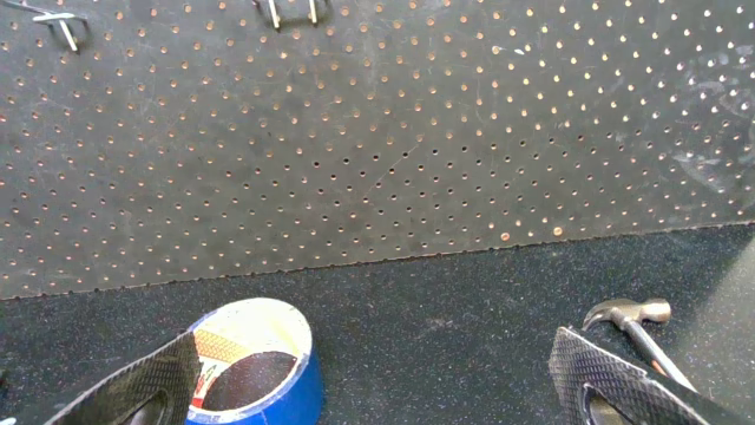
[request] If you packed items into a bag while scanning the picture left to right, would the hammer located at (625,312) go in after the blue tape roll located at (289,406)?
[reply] yes
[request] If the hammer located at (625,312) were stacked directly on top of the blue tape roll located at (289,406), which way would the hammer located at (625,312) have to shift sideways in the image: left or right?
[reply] left
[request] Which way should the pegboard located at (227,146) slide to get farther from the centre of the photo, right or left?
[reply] left
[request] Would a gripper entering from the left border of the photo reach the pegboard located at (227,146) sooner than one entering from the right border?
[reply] yes
